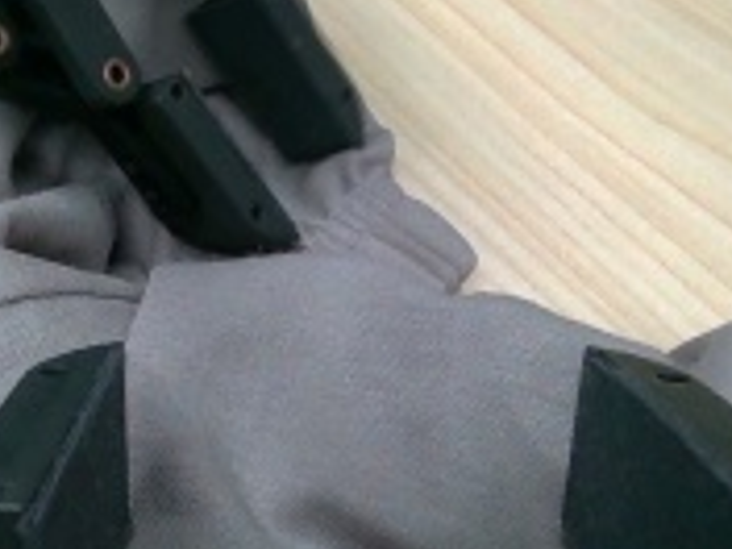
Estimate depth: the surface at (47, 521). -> 68 millimetres.
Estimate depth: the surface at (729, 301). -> 198 millimetres.
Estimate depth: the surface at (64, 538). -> 73 millimetres.
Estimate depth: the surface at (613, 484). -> 96 millimetres.
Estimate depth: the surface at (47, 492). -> 69 millimetres.
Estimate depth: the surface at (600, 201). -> 211 millimetres.
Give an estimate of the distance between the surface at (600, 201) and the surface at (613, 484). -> 124 millimetres.
